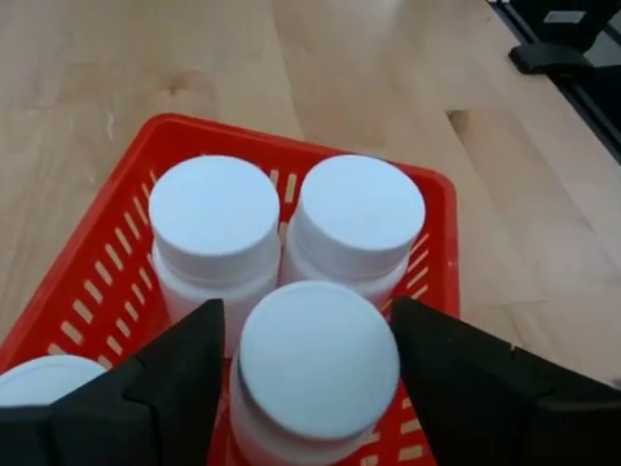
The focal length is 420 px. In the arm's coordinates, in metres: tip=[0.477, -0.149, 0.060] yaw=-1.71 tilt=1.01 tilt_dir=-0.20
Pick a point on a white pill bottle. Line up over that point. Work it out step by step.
White pill bottle: pixel (315, 363)
Going straight down, the gripper lands at: (304, 310)
Error right in the picture ≈ 0.000 m
Error up in the picture ≈ -0.018 m
Picture right, in the arm's axes = (cos(yaw), sin(yaw)) = (cos(-1.71), sin(-1.71)) = (-0.139, -0.990)
Picture up, in the arm's axes = (-sin(yaw), cos(yaw)) = (0.990, -0.139)
Move = error right * picture right + error up * picture up = 0.000 * (-0.139, -0.990) + (-0.018) * (0.990, -0.139) = (-0.018, 0.003) m
Goal = tip + move = (0.477, -0.149) + (-0.018, 0.003) = (0.459, -0.146) m
Length of the move = sqrt((-0.018)^2 + 0.003^2) = 0.018 m
Lined up already (within 0.02 m)? 0.018 < 0.02, so yes
